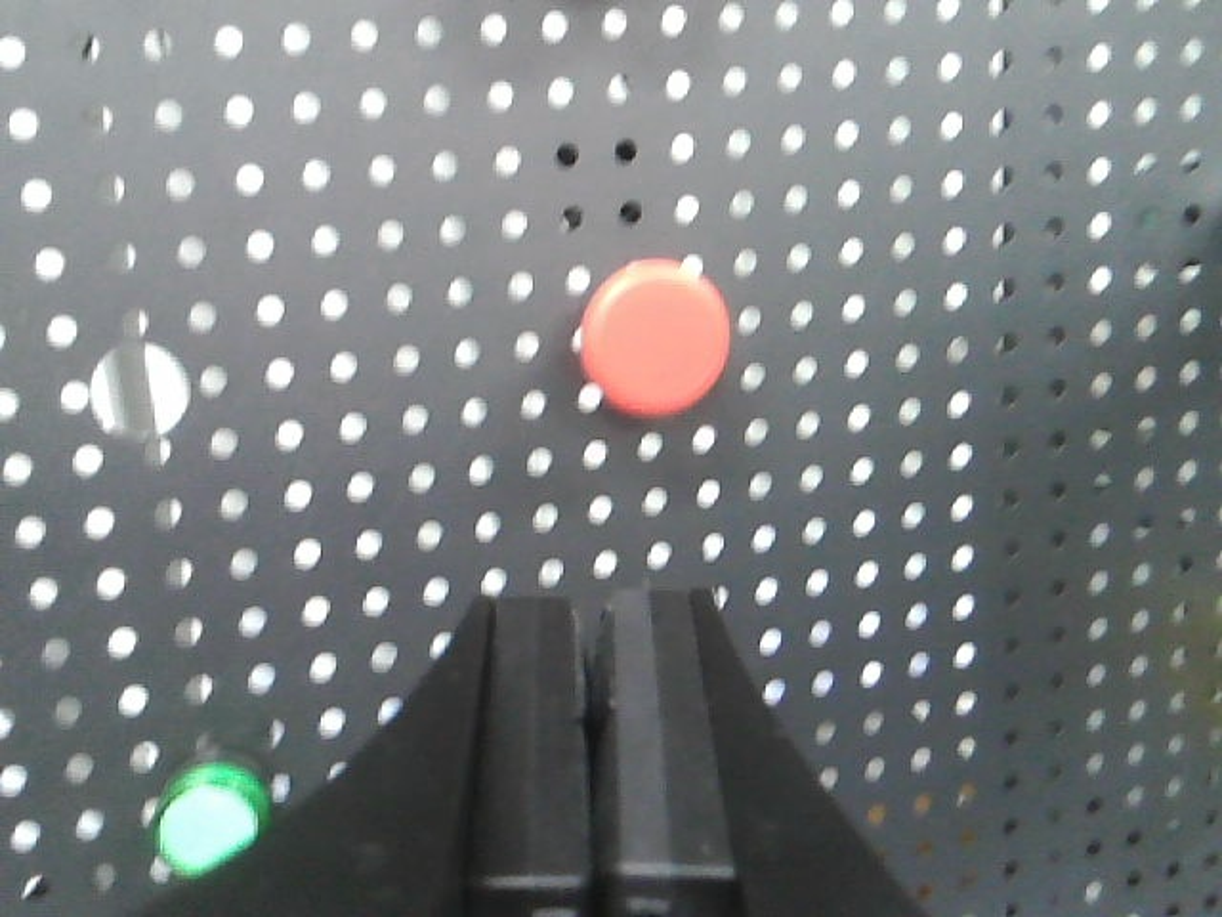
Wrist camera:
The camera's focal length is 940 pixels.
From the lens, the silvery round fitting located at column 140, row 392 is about 235 mm away.
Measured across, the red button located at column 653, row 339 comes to 40 mm.
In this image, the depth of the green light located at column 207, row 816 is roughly 245 mm.
